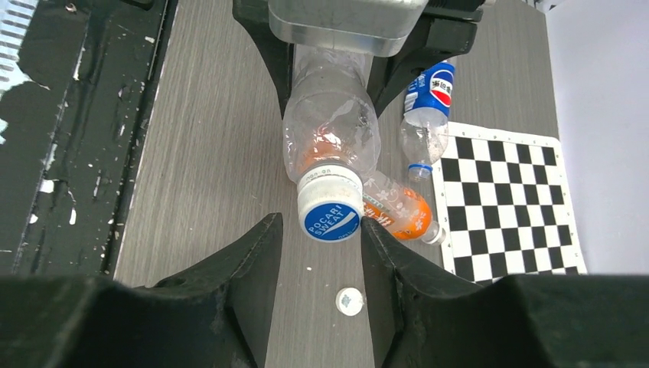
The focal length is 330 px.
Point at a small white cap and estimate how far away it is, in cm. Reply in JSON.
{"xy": [350, 300], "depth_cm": 38.4}
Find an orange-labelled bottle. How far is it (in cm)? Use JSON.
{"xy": [397, 207], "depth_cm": 37.3}
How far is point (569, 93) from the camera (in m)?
0.671
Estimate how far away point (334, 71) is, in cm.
19.2
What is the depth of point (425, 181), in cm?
47.7
